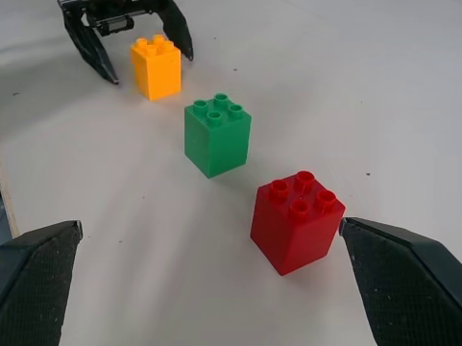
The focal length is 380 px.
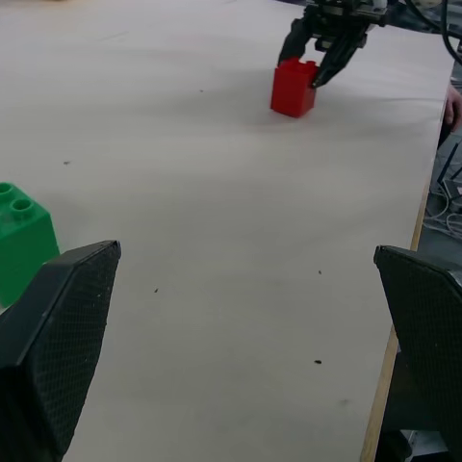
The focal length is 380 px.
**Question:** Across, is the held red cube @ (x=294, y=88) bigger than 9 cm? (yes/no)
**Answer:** No

